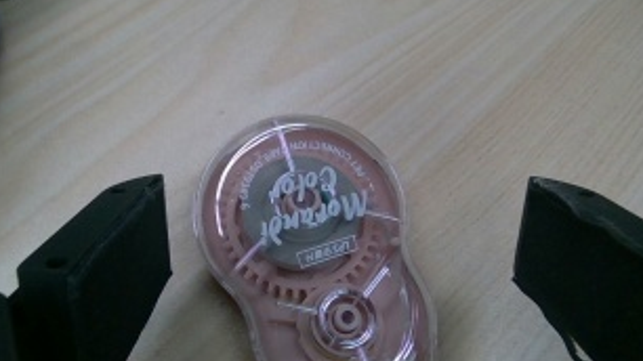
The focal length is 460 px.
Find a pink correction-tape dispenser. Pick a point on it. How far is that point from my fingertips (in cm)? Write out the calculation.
Where the fingertips would meet: at (341, 208), depth ≈ 11.4 cm
Pink correction-tape dispenser: at (297, 202), depth ≈ 10.6 cm
Ahead = object depth - fingertip depth = 10.6 - 11.4 = -0.8 cm
Right of the fingertips ≈ -1.1 cm
Down from the fingertips ≈ -0.2 cm
Distance = sqrt(ahead^2 + right^2 + down^2) = sqrt((-0.8)^2 + (-1.1)^2 + (-0.2)^2) = 1.4 cm
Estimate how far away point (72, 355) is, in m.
0.063
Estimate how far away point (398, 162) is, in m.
0.132
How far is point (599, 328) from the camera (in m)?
0.073
